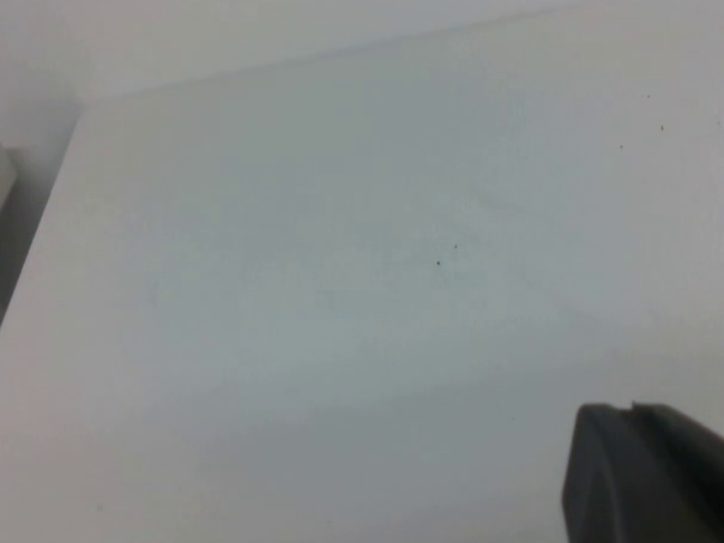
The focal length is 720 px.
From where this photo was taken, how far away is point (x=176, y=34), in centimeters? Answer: roughly 51.3 cm
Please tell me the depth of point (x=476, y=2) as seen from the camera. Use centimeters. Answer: roughly 51.8 cm
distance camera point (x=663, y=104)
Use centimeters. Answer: roughly 41.0 cm
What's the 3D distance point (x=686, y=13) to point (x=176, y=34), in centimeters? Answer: roughly 34.4 cm
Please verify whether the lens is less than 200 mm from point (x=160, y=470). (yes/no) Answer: no
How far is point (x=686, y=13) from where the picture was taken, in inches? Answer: roughly 19.3 in
